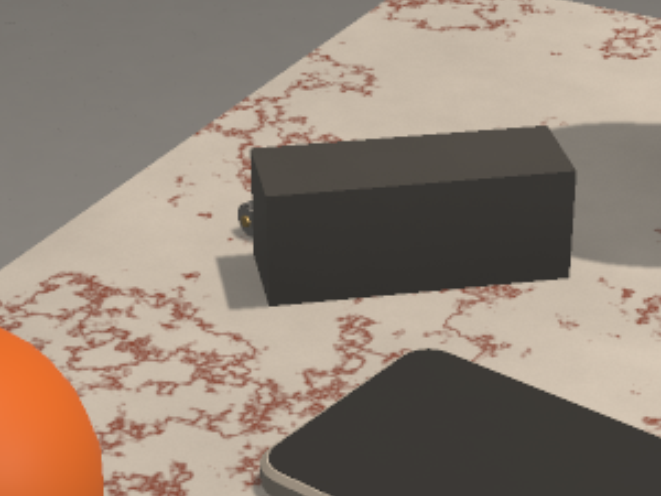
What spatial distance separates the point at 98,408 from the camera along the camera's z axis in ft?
1.614

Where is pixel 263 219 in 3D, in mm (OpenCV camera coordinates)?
(-19, -8, 531)

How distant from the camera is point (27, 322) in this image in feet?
1.739

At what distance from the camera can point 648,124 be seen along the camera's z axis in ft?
2.106

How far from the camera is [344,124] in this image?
64.2cm

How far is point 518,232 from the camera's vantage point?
1.770 feet

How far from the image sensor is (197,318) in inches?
20.92

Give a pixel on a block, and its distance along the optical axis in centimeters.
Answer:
(410,214), 53.1 centimeters

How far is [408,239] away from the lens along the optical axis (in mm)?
534

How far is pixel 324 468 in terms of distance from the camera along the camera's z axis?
45.4 centimetres
